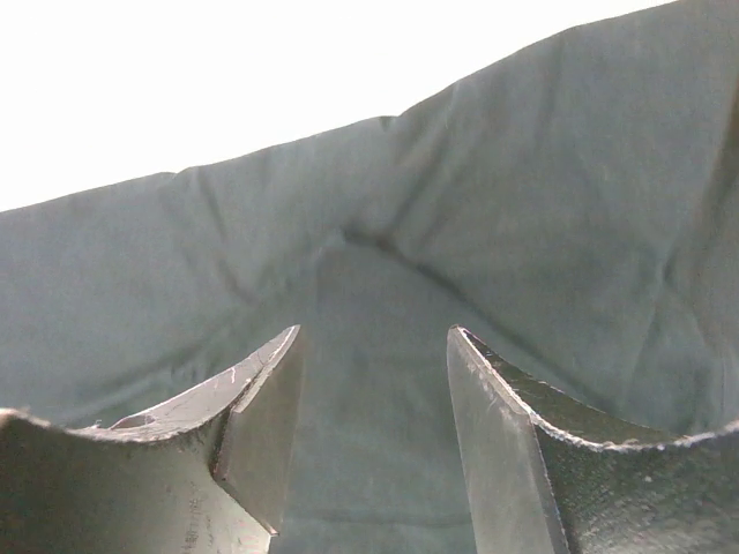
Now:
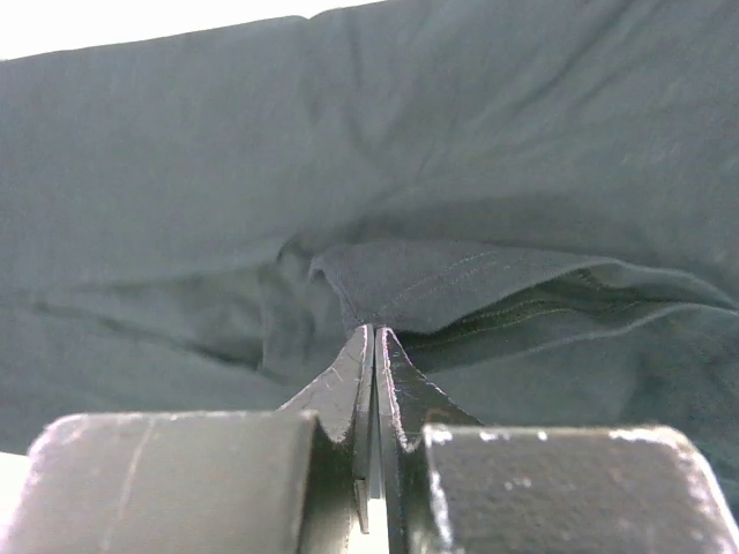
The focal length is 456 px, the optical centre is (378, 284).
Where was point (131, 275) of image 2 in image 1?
[65, 415]
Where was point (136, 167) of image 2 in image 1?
[50, 324]
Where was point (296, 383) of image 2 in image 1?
hidden
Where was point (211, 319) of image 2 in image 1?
hidden
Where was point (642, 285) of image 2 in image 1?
hidden
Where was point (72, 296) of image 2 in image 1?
hidden
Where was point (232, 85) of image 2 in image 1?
[116, 248]
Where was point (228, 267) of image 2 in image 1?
[146, 401]
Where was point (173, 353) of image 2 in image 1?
hidden
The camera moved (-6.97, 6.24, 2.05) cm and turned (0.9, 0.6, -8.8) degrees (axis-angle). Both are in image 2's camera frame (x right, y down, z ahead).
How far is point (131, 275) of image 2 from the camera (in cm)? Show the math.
In image 1: (65, 415)
Lens distortion: small
Corrected for the turn = (65, 415) rotated by (-0.9, -0.6, 8.8) degrees = (40, 373)
Parallax in y = 373 - 275 = 98 px
Pixels from centre = 373 - 284 = 89 px
Depth = (focal length × move down - pixels from centre × move ahead) / parallax = (456 × 6.24 - 89 × 2.05) / 98 = (2845.44 - 182.45) / 98 = 2662.99 / 98 = 27.2 cm
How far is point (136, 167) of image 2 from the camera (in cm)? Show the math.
In image 1: (50, 324)
Lens distortion: small
Corrected for the turn = (50, 324) rotated by (-0.9, -0.6, 8.8) degrees = (40, 280)
Parallax in y = 280 - 167 = 113 px
Pixels from centre = 280 - 284 = -4 px
Depth = (focal length × move down - pixels from centre × move ahead) / parallax = (456 × 6.24 - (-4) × 2.05) / 113 = (2845.44 - (-8.2)) / 113 = 2853.64 / 113 = 25.3 cm
